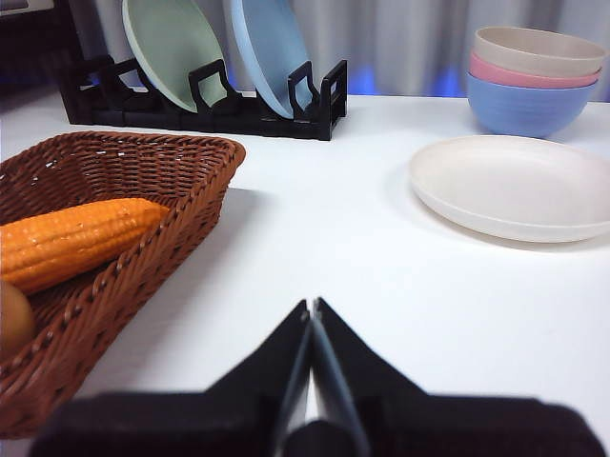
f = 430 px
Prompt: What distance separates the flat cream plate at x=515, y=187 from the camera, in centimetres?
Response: about 43.0 centimetres

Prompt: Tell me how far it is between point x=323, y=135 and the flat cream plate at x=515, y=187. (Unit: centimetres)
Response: about 25.1 centimetres

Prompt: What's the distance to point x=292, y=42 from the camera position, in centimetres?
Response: about 64.6 centimetres

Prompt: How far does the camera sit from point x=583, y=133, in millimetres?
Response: about 563 millimetres

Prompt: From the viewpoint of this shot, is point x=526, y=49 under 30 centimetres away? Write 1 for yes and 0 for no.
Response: 0

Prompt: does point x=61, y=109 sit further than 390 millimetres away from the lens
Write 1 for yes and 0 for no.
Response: 1

